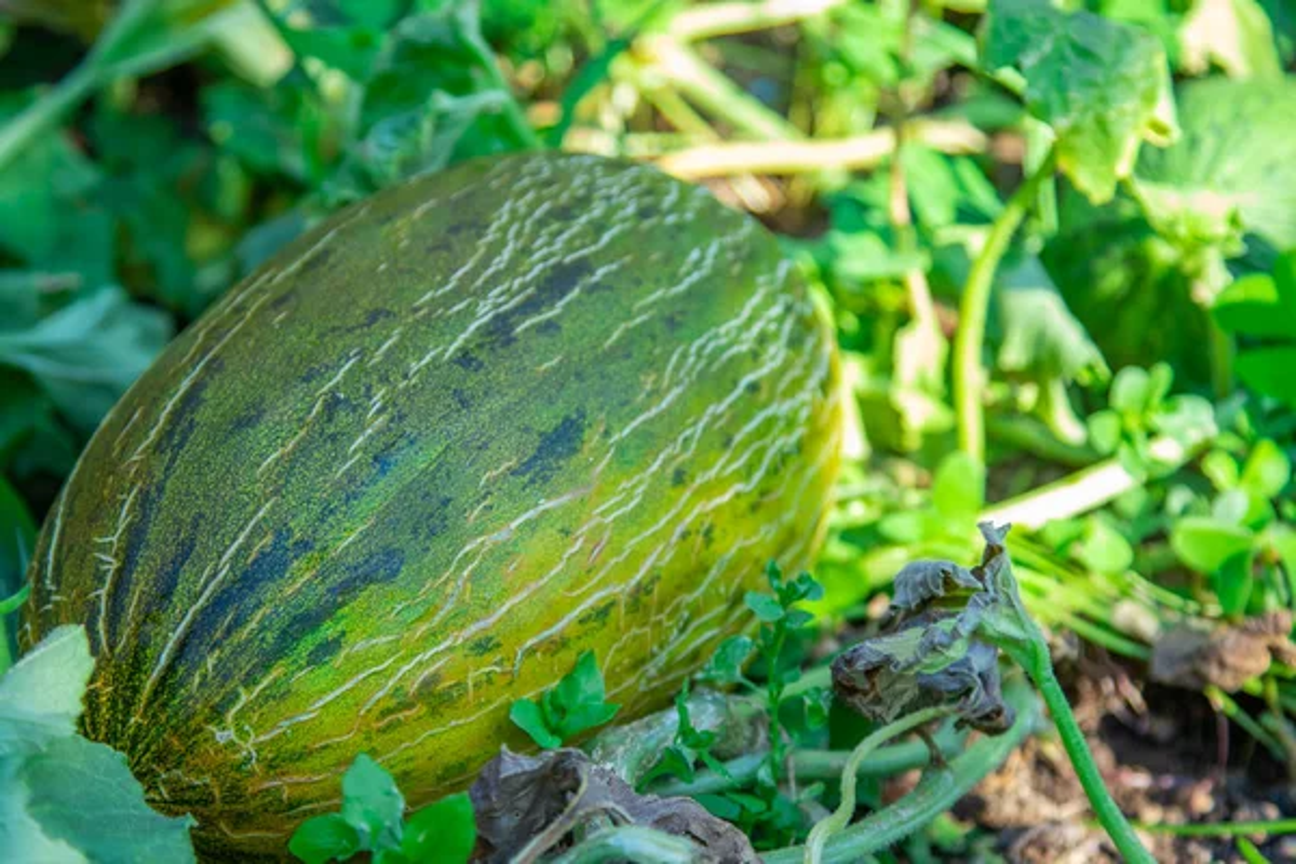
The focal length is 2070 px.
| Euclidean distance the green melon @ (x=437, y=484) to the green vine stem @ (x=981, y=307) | 9 inches |
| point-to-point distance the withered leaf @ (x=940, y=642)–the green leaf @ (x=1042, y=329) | 10 inches |
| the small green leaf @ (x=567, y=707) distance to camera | 22 inches |
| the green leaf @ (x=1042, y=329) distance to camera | 30 inches |
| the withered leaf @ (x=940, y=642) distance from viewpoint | 21 inches |
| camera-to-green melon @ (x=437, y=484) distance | 23 inches |
